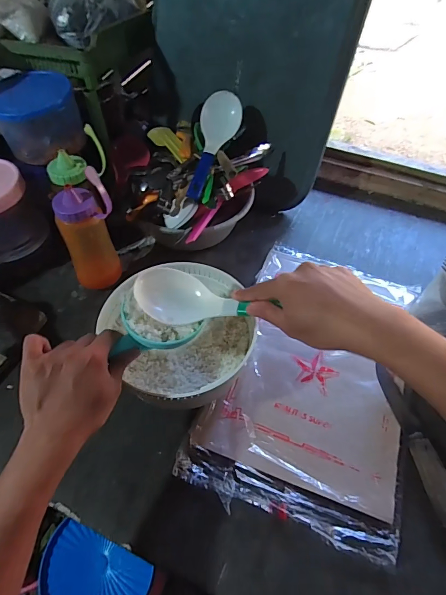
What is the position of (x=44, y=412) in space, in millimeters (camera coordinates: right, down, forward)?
(-168, 108, 337)

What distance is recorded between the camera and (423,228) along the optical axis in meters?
0.76

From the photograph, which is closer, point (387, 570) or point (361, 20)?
point (387, 570)

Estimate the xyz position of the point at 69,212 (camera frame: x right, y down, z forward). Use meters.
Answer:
(-0.219, -0.121, 0.512)

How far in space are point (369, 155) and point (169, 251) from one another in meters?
0.50

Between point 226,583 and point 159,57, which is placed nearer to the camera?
point 226,583

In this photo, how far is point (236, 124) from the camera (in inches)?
25.07

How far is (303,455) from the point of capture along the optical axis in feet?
1.57

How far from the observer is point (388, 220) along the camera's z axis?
0.77 meters

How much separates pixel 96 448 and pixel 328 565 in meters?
0.32

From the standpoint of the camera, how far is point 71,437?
0.33 m

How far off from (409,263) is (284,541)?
541 millimetres

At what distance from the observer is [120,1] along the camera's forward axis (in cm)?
65.8

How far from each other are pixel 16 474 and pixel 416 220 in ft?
2.68

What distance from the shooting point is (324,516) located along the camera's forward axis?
0.44 metres

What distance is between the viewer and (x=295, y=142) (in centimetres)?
68.3

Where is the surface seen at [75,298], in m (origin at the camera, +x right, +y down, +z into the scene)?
(-0.258, 0.001, 0.626)

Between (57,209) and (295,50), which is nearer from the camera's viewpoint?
(57,209)

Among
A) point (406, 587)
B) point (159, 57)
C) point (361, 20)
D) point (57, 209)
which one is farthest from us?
point (159, 57)

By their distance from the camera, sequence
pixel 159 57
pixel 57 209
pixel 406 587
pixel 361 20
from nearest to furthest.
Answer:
pixel 406 587 < pixel 57 209 < pixel 361 20 < pixel 159 57

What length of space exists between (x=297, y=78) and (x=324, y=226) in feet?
0.91

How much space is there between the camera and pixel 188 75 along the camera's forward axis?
698 mm

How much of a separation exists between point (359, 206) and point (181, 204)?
42.3 centimetres
